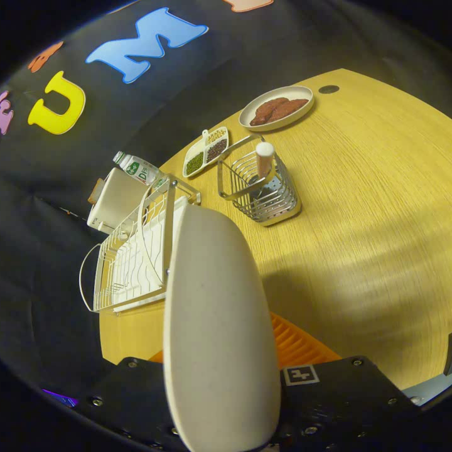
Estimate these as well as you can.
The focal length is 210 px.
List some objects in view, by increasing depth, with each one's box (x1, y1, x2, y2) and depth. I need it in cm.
brown food patty: [267, 99, 308, 122]; 36.7 cm
brown food patty: [250, 97, 289, 126]; 40.8 cm
white bowl: [239, 85, 314, 132]; 45.5 cm
white plastic bottle: [114, 151, 163, 188]; 46.7 cm
metal wire basket: [83, 175, 200, 315]; 49.2 cm
white divided tray: [183, 126, 230, 178]; 53.5 cm

